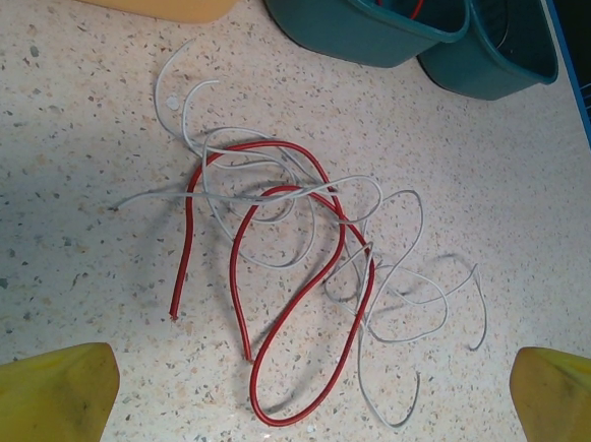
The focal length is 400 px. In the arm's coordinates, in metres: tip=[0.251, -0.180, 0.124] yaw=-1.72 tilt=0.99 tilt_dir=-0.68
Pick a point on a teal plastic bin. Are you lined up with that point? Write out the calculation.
Teal plastic bin: pixel (338, 21)
Spot straight below the gripper: (163, 361)
Offset right in the image ≈ 0.067 m
Offset up in the image ≈ 0.200 m
Image right, in the arm's axes = (cos(yaw), sin(yaw)) = (cos(-1.72), sin(-1.72)) = (-0.149, -0.989)
Image up, in the arm's axes = (-sin(yaw), cos(yaw)) = (0.989, -0.149)
Move = offset right × image right + offset up × image up = 0.067 × (-0.149, -0.989) + 0.200 × (0.989, -0.149) = (0.188, -0.096) m
Goal = tip + move = (0.251, -0.180) + (0.188, -0.096) = (0.439, -0.276) m
Length of the move = √(0.188² + (-0.096)²) = 0.211 m
Lined up (within 0.02 m)? 0.211 ≥ 0.02, so no
